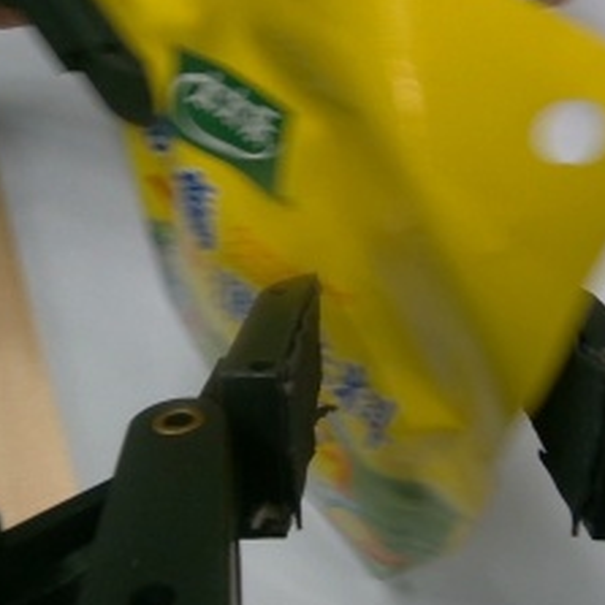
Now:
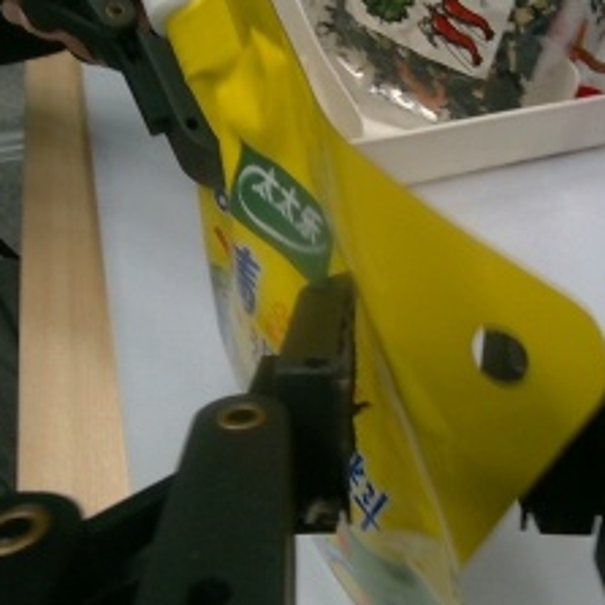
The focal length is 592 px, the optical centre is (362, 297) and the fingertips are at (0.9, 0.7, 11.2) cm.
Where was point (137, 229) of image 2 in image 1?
[53, 212]
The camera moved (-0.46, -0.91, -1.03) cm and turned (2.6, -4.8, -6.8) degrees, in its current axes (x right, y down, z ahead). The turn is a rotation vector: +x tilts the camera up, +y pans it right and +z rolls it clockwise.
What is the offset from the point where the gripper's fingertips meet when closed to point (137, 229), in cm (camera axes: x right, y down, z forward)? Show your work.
In image 1: (53, 212)
Lens distortion: small
Without the rotation = (53, 212) rotated by (-2.6, 4.8, 6.8) degrees = (125, 210)
Disparity in y = 210 - 229 = -19 px
Pixels from centre = 210 - 297 = -87 px
Depth = (focal length × move down - pixels from centre × move ahead) / disparity = (592 × (-0.91) - (-87) × (-1.03)) / (-19) = (-538.72 - 89.61) / (-19) = -628.33 / (-19) = 33.1 cm
Right of the camera = (x - centre x) × depth / focal length = (137 - 362) × 33.1 / 592 = -12.6 cm
Down from the camera = (y - centre y) × depth / focal length = (229 - 297) × 33.1 / 592 = -3.8 cm
Offset = (right, down, depth) - fingertips = (-12.6, -3.8, 33.1) - (0.9, 0.7, 11.2) = (-13.5, -4.5, 21.9) cm
Between the fingers? no
